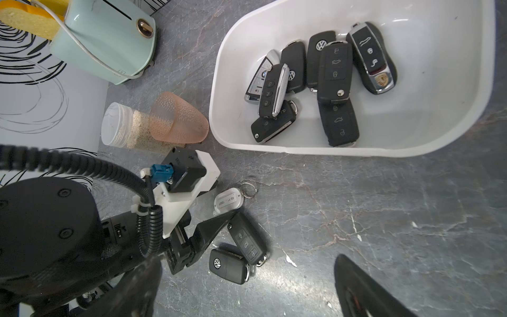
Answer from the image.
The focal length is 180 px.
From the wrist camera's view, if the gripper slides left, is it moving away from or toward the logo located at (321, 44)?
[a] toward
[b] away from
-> b
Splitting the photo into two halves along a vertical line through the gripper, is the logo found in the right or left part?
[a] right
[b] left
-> a
